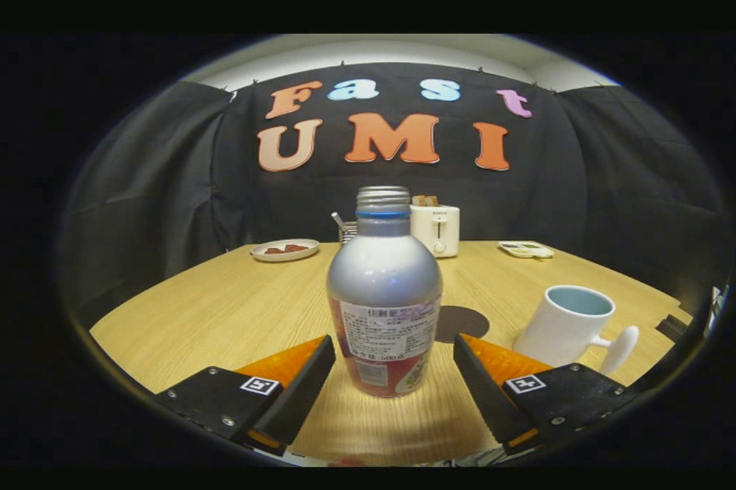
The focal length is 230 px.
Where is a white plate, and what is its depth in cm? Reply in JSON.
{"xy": [285, 256], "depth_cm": 50.3}
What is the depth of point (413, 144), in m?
0.649
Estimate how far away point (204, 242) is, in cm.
70.2
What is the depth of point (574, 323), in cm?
12.2
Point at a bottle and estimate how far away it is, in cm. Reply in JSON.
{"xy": [383, 283], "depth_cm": 10.7}
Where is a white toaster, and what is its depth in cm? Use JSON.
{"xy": [433, 219], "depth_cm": 51.5}
